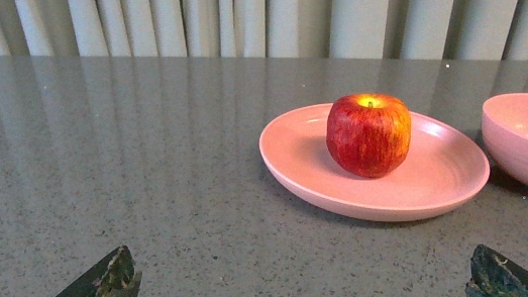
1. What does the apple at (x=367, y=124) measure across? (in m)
roughly 0.067 m
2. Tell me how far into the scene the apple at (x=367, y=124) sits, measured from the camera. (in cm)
roughly 31.5 cm
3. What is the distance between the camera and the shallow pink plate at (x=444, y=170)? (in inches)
roughly 14.0 in
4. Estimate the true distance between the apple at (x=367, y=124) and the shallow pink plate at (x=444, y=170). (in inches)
roughly 3.8 in
